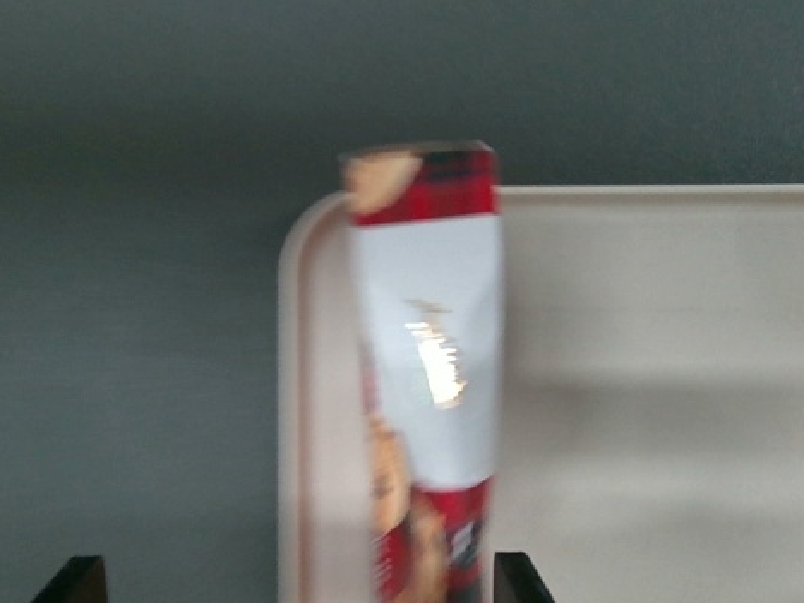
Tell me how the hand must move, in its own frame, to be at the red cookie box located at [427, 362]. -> 33 mm to the right, 47 mm up and 11 mm forward
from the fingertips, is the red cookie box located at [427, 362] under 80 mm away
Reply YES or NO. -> YES
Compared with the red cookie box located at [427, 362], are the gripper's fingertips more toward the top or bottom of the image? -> bottom
